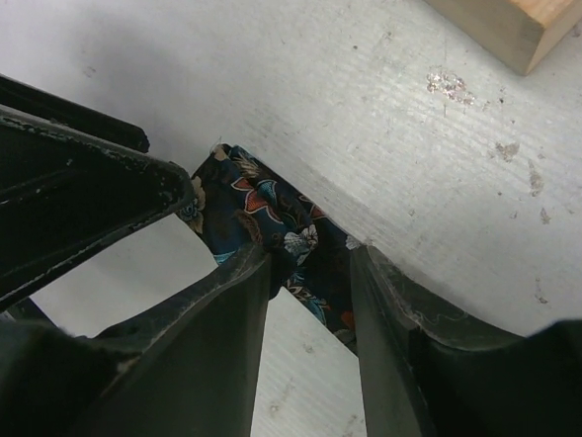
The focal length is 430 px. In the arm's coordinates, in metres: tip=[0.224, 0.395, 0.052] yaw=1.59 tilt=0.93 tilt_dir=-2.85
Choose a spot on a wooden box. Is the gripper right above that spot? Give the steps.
Wooden box: at (516, 2)
Spot straight below the gripper: (310, 251)
Offset right in the image ~ 0.065 m
Offset up in the image ~ 0.073 m
Image right, in the arm's axes = (cos(yaw), sin(yaw)) = (cos(1.59), sin(1.59)) = (-0.019, 1.000)
Image up, in the arm's axes = (-sin(yaw), cos(yaw)) = (-1.000, -0.019)
Move = offset right * image right + offset up * image up = 0.065 * (-0.019, 1.000) + 0.073 * (-1.000, -0.019) = (-0.074, 0.064) m
Target = tip + move = (0.224, 0.395) + (-0.074, 0.064) = (0.150, 0.459) m
Distance to move = sqrt((-0.074)**2 + 0.064**2) = 0.098 m
Lined up (within 0.02 m)? 0.098 >= 0.02, so no
